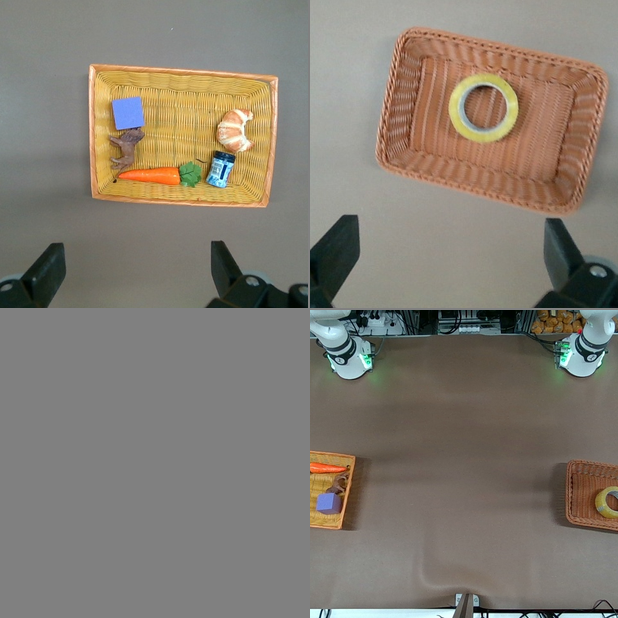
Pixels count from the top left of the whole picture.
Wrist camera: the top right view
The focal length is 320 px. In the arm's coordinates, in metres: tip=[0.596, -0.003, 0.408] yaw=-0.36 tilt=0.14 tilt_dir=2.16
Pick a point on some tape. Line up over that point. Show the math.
Tape: at (456, 111)
Where the gripper would land: (492, 148)
Gap right in the image ≈ -0.060 m
Gap up in the image ≈ 0.067 m
Image right, in the arm's axes = (cos(yaw), sin(yaw)) = (cos(-0.36), sin(-0.36)) = (0.936, -0.352)
Image up, in the arm's axes = (-sin(yaw), cos(yaw)) = (0.352, 0.936)
Move = gap right * image right + gap up * image up = -0.060 * (0.936, -0.352) + 0.067 * (0.352, 0.936) = (-0.033, 0.084) m
New position = tip + move = (0.596, -0.003) + (-0.033, 0.084) = (0.563, 0.081) m
Length of the move = sqrt((-0.033)^2 + 0.084^2) = 0.090 m
Lined up before moving (within 0.02 m)? 0.090 >= 0.02, so no
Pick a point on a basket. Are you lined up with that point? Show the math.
Basket: at (402, 106)
Where the gripper would land: (492, 148)
Gap right in the image ≈ -0.153 m
Gap up in the image ≈ 0.078 m
Image right, in the arm's axes = (cos(yaw), sin(yaw)) = (cos(-0.36), sin(-0.36)) = (0.936, -0.352)
Image up, in the arm's axes = (-sin(yaw), cos(yaw)) = (0.352, 0.936)
Move = gap right * image right + gap up * image up = -0.153 * (0.936, -0.352) + 0.078 * (0.352, 0.936) = (-0.116, 0.127) m
New position = tip + move = (0.596, -0.003) + (-0.116, 0.127) = (0.480, 0.124) m
Length of the move = sqrt((-0.116)^2 + 0.127^2) = 0.172 m
Lined up (within 0.02 m)? 0.172 >= 0.02, so no
